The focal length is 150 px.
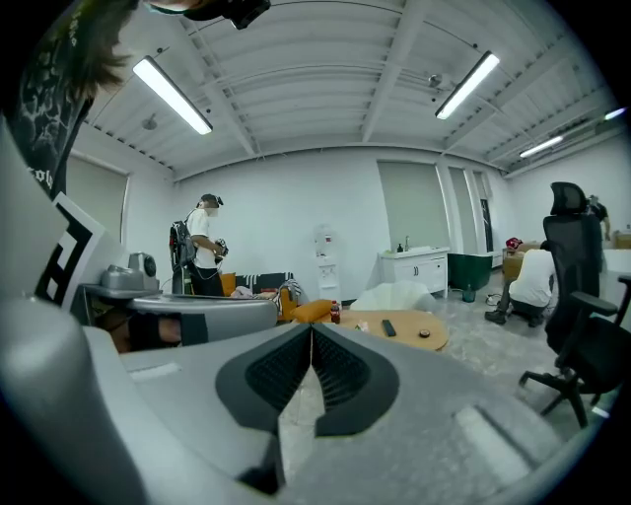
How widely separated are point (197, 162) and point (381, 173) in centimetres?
347.2

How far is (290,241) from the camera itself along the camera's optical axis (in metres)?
2.313

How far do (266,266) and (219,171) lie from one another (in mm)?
2020

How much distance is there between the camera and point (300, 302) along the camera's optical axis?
7.581ft

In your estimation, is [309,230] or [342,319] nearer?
[342,319]

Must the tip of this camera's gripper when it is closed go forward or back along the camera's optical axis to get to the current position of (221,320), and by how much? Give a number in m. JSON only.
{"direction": "back", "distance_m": 0.030}

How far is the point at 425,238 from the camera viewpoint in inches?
93.21

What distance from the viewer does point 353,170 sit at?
2308 millimetres

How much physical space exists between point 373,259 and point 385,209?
871 millimetres

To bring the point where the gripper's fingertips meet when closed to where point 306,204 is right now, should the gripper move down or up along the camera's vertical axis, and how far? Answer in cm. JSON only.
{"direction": "up", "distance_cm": 77.5}

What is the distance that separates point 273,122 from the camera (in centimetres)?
176.4

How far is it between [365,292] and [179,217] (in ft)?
11.541

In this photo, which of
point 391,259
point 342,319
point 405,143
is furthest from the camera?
point 405,143

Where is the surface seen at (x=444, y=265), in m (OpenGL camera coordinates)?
(1.955, -0.236, -1.796)

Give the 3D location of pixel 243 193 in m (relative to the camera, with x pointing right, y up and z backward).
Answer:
(-1.193, 0.961, -2.329)

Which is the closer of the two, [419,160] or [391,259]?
[391,259]

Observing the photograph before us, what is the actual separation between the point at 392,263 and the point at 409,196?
1.455 meters

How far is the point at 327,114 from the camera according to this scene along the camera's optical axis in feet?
5.629

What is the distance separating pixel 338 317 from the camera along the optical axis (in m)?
0.920

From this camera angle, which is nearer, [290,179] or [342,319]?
[342,319]

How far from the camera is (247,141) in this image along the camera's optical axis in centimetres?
189.5

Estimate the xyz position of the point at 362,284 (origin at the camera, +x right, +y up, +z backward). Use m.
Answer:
(0.791, -0.554, -2.289)

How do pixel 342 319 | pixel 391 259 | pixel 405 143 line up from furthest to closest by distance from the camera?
1. pixel 405 143
2. pixel 391 259
3. pixel 342 319

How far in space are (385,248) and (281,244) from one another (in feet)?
5.469

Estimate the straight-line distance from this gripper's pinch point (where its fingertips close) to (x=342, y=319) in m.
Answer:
0.992

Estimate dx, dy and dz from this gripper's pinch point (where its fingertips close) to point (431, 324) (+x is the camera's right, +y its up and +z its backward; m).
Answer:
(0.694, -0.382, -0.571)

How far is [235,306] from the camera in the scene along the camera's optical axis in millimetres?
87
